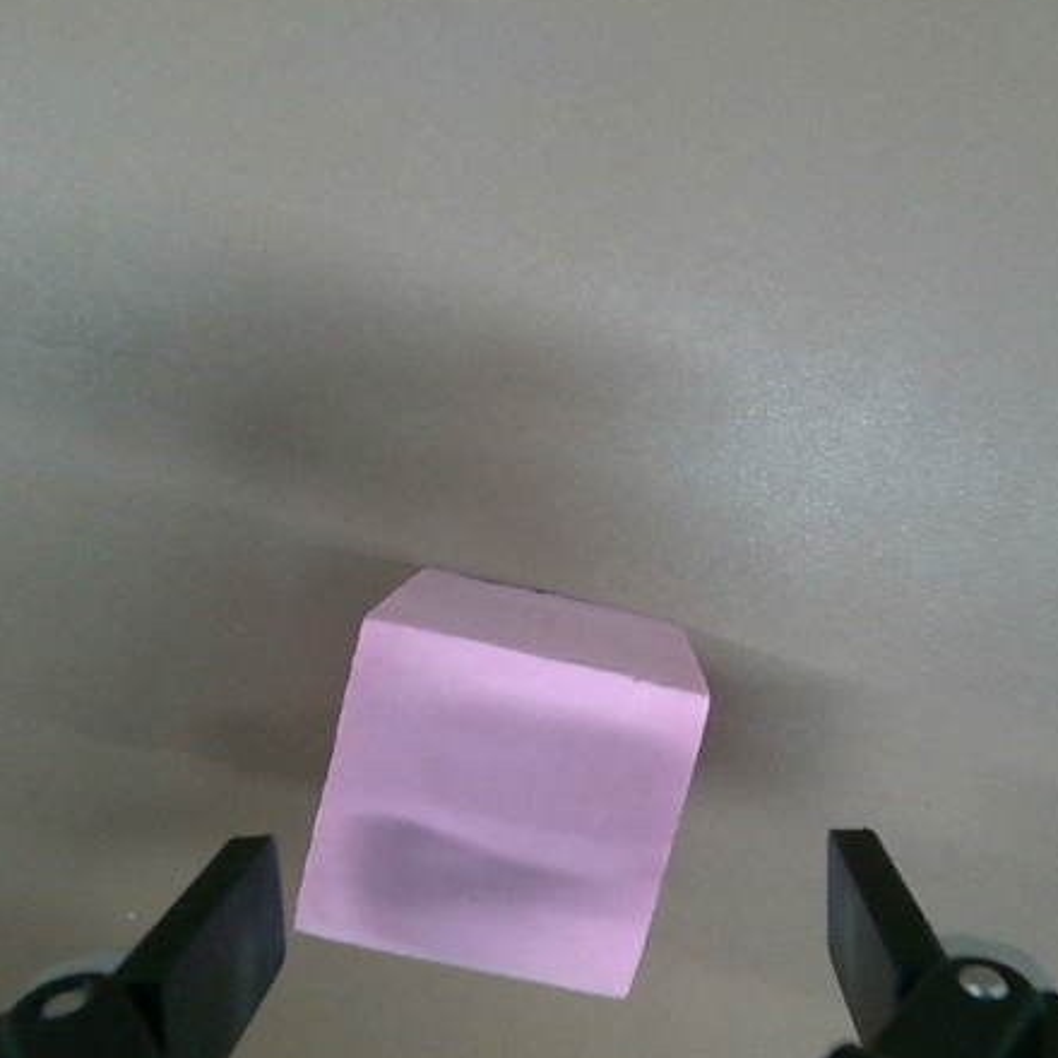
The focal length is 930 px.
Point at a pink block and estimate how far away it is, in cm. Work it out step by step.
Pixel: (520, 732)
Edges: (335, 744), (676, 819)
Size in pixels = √((676 - 335)² + (819 - 744)²) = 349 px
Real size ≈ 6.2 cm
Depth = focal length × real size / size in pixels = 930 × 6.2 / 349 = 16.5 cm
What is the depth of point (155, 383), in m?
0.213
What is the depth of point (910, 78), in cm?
21.1
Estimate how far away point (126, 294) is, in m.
0.211
